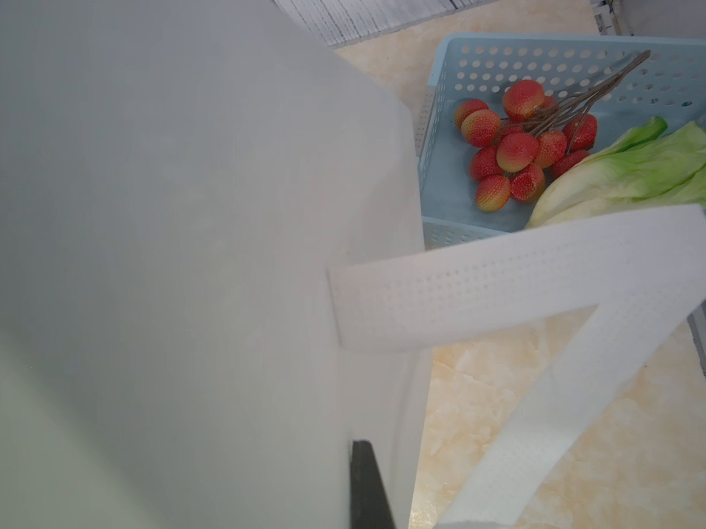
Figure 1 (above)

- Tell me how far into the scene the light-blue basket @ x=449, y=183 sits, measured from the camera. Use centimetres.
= 38.2
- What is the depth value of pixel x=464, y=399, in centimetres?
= 32.6
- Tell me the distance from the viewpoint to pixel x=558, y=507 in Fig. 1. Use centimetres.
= 28.9
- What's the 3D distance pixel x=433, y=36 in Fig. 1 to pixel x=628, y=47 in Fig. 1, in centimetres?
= 24.2
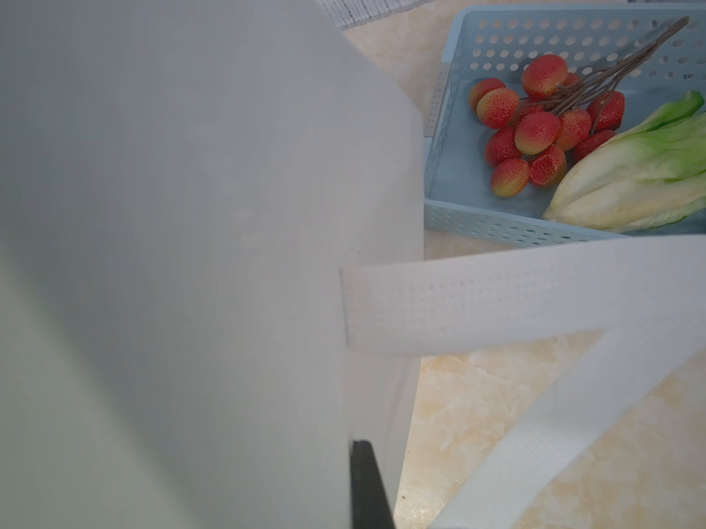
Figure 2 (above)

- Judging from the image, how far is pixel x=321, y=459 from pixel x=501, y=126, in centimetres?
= 36.1
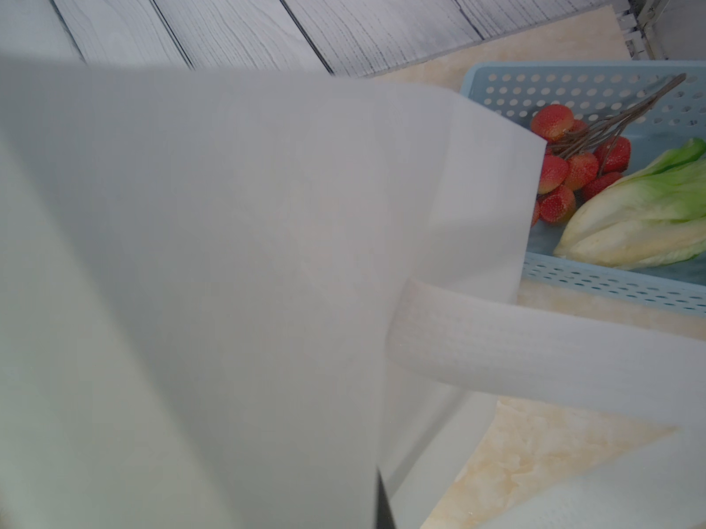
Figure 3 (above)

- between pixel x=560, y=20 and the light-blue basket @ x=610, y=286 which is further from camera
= pixel x=560, y=20
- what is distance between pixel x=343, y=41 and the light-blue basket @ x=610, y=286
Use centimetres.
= 44.6
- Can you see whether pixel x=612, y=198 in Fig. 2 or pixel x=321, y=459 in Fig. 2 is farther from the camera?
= pixel x=612, y=198 in Fig. 2
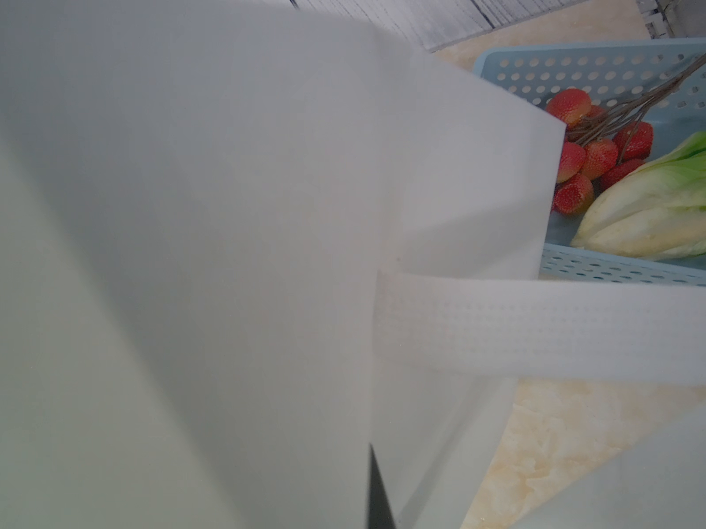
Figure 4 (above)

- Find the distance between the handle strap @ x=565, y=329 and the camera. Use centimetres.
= 7.5
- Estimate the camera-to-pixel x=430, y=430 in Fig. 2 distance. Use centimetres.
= 31.3
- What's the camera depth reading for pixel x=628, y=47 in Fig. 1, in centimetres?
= 30.3
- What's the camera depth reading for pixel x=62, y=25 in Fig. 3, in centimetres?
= 41.8
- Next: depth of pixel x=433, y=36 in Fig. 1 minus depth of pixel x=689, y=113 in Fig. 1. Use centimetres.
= 13.8
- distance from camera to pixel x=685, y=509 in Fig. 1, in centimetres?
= 27.4
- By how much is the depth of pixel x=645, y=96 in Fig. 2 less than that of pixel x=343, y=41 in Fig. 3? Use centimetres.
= 13.2
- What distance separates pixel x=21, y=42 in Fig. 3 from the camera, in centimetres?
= 42.9
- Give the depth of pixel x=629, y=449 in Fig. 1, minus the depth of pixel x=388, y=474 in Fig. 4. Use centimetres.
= 19.2
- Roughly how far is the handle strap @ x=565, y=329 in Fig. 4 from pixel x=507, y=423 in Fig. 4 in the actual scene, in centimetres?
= 27.2
